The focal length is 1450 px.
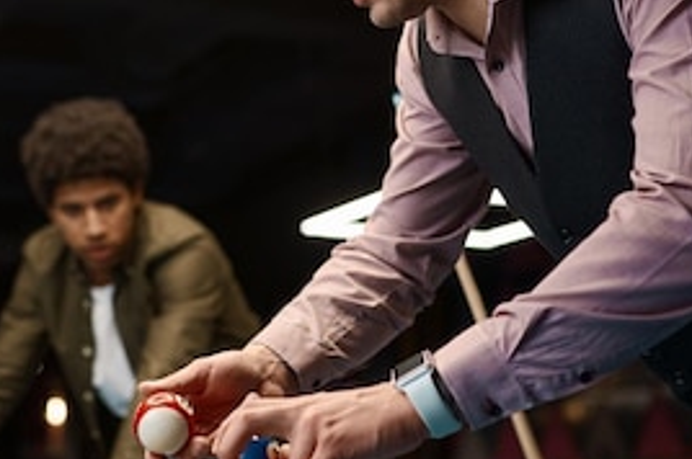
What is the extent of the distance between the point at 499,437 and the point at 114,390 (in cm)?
686

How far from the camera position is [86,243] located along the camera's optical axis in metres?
3.67

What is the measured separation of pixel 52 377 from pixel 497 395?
1509 cm

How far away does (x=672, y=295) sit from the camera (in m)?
1.42

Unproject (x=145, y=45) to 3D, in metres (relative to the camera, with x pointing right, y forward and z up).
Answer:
(-1.06, 7.64, 0.98)

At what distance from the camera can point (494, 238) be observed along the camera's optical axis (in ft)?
21.9

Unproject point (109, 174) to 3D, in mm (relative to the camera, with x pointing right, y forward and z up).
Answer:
(-608, 3705, 142)

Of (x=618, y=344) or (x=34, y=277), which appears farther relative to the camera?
(x=34, y=277)

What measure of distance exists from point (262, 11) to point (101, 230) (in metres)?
3.38

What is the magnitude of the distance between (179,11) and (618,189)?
5.32 metres

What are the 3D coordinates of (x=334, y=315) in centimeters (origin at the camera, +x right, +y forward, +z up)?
(-2, 194, -11)

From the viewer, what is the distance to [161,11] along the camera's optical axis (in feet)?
22.4

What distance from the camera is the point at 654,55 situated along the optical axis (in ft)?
4.89

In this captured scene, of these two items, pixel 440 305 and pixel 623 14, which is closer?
pixel 623 14

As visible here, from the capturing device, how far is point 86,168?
12.1 feet

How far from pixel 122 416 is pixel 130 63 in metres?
4.02

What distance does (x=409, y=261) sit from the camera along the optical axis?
2.03 meters

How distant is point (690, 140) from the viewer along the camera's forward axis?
4.66 ft

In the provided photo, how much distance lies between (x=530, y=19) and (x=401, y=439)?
22.1 inches

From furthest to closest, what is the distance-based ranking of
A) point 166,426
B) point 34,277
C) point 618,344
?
point 34,277 > point 166,426 > point 618,344

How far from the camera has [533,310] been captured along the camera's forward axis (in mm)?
1426

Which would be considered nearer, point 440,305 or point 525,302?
point 525,302

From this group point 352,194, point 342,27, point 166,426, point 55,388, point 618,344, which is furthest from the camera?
point 55,388
